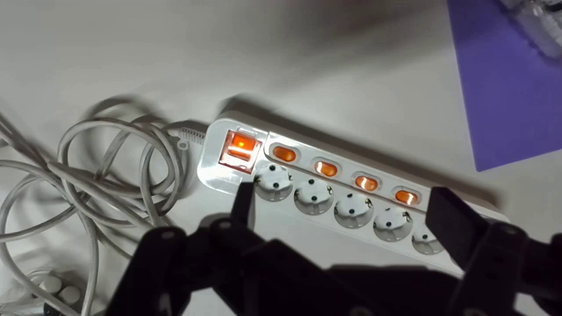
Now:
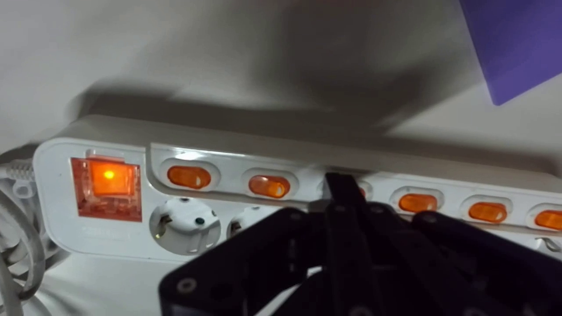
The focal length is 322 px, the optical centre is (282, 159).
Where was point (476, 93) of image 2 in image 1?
[466, 160]
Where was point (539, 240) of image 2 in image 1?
hidden
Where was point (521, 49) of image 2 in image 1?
[494, 141]
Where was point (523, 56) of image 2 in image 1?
[495, 145]
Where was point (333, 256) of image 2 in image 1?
on the gripper
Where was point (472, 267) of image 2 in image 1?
on the gripper
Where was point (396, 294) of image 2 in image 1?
on the gripper
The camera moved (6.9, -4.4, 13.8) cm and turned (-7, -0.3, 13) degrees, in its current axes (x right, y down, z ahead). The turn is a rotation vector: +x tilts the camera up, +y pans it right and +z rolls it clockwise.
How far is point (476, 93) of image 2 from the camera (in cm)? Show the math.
In image 1: (466, 160)
Lens distortion: small
With the camera's turn undone = (466, 160) rotated by (7, 0.3, -13) degrees = (462, 78)
Disparity in y = 78 - 93 = -15 px
Pixels from centre = 78 - 159 = -81 px
Depth = (focal length * move down - pixels from centre * move ahead) / disparity = (322 * (-4.4) - (-81) * 13.8) / (-15) = (-1416.8 - (-1117.8)) / (-15) = -299 / (-15) = 19.9 cm
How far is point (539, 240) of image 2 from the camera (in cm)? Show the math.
In image 1: hidden, so can't triangulate
Depth by eye: about 17.9 cm
